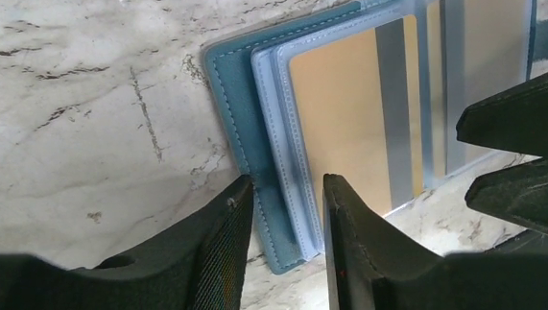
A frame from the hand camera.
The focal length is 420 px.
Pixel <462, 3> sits 16.2 cm from the camera.
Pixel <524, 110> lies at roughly 14.6 cm from the camera.
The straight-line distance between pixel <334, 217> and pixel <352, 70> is 6.2 cm.
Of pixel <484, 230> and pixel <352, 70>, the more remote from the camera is pixel <484, 230>.
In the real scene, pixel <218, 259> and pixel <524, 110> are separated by 12.4 cm, point to point.
